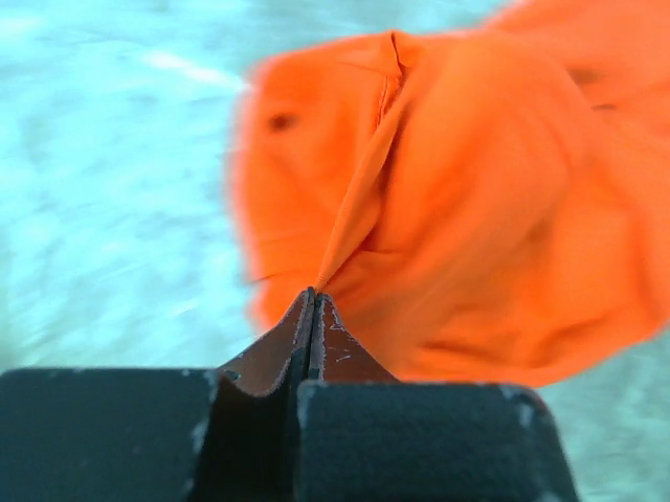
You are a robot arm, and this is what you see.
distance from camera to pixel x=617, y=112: 21 centimetres.
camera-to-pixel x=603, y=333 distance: 21 centimetres.
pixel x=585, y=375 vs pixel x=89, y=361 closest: Pixel x=585, y=375.
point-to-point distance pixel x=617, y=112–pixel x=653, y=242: 7 centimetres.
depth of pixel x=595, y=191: 21 centimetres.
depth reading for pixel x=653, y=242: 21 centimetres.
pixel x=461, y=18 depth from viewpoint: 23 centimetres.
